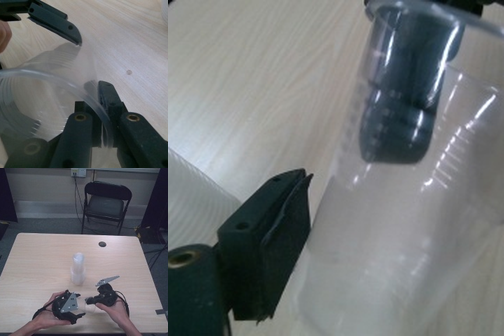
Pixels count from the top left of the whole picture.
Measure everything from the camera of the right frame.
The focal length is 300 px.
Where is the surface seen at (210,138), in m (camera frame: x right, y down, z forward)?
(-0.110, -0.027, 0.294)

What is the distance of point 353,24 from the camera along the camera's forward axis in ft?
1.066

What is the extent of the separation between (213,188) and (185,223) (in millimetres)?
31

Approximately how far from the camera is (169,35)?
46.4 centimetres

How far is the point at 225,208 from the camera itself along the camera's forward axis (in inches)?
8.50

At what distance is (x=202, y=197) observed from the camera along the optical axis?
0.648ft

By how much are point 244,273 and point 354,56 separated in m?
0.259

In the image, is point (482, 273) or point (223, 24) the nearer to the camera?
point (482, 273)

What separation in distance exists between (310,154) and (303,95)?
0.237 feet

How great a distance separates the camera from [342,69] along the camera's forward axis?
0.287 meters

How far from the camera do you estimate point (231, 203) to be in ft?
0.739

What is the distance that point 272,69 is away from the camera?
1.072 feet

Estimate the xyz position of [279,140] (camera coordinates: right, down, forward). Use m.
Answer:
(-0.045, -0.022, 0.260)

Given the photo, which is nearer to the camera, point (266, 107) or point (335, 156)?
point (335, 156)

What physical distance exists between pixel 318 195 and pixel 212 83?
212 mm

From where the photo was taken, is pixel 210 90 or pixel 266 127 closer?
pixel 266 127

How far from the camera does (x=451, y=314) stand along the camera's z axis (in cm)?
14.3
